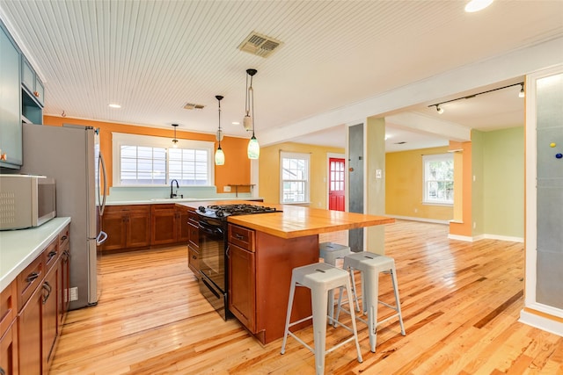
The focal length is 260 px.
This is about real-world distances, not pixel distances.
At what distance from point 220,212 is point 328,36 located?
1776 millimetres

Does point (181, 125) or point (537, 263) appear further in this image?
point (181, 125)

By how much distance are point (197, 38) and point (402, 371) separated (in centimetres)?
288

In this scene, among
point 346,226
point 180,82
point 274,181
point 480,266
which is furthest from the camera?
point 274,181

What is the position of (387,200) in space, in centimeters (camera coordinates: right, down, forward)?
(380, 47, 941)

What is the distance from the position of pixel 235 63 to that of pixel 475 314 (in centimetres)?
330

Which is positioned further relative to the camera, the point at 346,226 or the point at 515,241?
the point at 515,241

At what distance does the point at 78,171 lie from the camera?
2430 millimetres

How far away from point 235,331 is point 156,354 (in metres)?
0.58

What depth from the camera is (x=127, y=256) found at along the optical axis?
4352mm

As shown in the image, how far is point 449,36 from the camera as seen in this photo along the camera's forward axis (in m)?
2.19

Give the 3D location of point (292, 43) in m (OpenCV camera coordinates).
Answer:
(0.10, -1.26, 2.30)

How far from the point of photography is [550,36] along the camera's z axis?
84.8 inches

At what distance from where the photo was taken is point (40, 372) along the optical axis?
4.47ft

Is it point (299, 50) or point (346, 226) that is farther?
point (299, 50)

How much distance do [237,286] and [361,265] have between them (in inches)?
39.3

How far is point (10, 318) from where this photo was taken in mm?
1000

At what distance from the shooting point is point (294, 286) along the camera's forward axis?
1789mm

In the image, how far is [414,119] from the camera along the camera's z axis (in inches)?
172

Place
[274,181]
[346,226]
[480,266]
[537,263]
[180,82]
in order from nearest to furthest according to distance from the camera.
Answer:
[346,226], [537,263], [180,82], [480,266], [274,181]

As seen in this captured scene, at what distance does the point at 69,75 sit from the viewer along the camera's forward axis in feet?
9.51

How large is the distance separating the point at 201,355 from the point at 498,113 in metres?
5.44

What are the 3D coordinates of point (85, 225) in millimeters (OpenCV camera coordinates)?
(-1840, 356, 2469)
